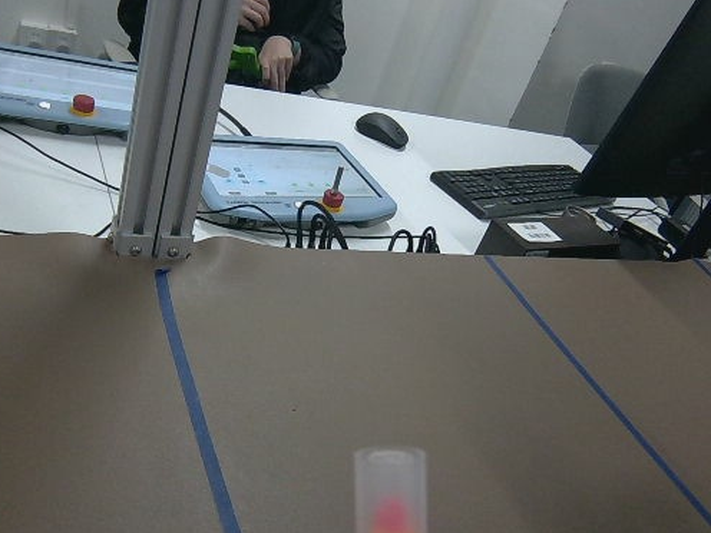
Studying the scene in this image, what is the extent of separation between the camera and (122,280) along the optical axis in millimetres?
556

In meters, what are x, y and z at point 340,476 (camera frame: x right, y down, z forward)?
(-0.011, 0.148, 0.464)

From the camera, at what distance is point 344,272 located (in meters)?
0.68

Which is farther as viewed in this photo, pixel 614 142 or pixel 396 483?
pixel 614 142

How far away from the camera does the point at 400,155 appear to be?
126.4cm

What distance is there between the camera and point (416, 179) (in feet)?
3.94

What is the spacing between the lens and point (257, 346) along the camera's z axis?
54.5cm

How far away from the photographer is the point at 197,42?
1.616 ft

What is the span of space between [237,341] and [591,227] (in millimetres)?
743

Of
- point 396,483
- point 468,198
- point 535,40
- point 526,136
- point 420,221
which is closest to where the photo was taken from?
point 396,483

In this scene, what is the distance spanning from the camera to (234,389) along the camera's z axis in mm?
499

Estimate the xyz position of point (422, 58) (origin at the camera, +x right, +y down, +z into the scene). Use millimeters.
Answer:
(264, -828, 2677)

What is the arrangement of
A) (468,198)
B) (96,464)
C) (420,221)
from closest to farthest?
(96,464), (420,221), (468,198)

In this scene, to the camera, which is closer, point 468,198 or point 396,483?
point 396,483

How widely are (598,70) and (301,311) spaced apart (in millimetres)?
1727

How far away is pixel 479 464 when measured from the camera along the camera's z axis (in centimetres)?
51.7

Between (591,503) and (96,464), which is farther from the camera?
(591,503)

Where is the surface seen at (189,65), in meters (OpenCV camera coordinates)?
(-0.124, -0.150, 0.501)

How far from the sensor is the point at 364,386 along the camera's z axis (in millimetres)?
548

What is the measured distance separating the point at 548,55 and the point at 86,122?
1.77 metres

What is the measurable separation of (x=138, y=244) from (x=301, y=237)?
25.9cm

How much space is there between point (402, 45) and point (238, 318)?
7.593ft

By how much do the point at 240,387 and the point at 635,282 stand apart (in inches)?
23.49
